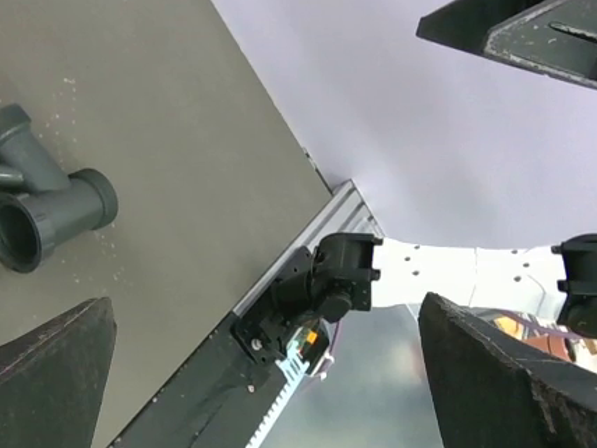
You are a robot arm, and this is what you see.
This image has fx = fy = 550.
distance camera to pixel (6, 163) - 45 centimetres
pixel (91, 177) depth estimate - 49 centimetres
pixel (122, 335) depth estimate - 52 centimetres
